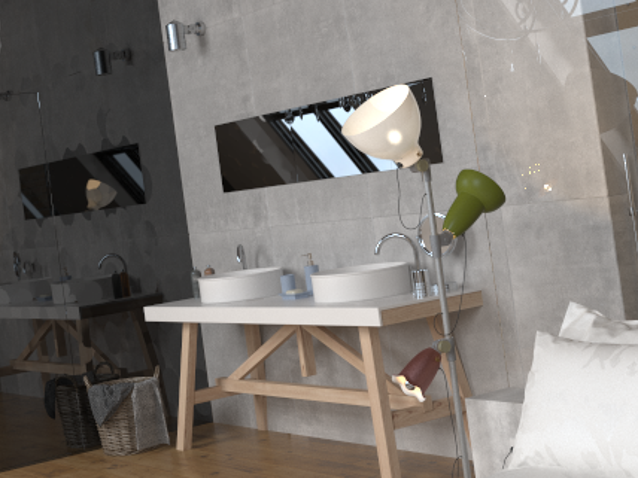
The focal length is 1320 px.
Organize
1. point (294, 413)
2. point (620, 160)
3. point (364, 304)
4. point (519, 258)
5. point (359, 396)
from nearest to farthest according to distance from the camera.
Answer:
point (620, 160)
point (519, 258)
point (364, 304)
point (359, 396)
point (294, 413)

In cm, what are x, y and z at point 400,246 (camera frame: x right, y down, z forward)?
(37, 3, 614)

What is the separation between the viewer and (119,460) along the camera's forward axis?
6.89m

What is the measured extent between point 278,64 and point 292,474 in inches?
81.3

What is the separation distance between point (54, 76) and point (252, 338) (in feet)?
5.96

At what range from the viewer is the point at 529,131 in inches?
177

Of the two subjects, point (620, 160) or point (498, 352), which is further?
point (498, 352)

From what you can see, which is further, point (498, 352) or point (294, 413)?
point (294, 413)

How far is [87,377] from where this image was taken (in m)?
7.12

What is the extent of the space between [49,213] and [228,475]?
6.21ft

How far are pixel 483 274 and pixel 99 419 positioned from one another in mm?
2368

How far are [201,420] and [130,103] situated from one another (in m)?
1.88

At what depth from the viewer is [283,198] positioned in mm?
6846

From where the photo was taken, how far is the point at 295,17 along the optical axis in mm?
6554

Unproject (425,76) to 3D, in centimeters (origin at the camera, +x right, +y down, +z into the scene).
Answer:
(47, -72, 584)

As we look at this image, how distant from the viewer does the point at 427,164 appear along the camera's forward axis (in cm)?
437

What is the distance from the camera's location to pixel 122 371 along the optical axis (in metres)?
7.40

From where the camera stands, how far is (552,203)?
4467mm

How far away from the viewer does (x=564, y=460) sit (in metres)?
3.68

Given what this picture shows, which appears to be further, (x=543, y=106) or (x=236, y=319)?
(x=236, y=319)

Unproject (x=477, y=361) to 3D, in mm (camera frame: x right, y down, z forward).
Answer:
(680, 525, 5824)

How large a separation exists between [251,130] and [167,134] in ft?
2.69

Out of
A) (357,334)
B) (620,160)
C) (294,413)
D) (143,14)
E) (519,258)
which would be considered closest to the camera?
(620,160)
